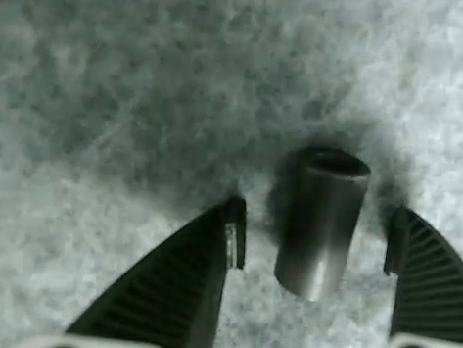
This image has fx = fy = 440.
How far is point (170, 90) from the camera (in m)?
0.105
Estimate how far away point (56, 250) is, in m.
0.122
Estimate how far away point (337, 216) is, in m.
0.100
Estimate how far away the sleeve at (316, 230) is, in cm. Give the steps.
Actual span ≈ 3.6 cm
Opposite edges: (300, 296), (337, 149)
Span in the image = sqrt((337 - 300)^2 + (296 - 149)^2) = 152 px
Distance from the camera = focal length * actual span / span in the image = 440 * 3.6 / 152 = 10.4 cm
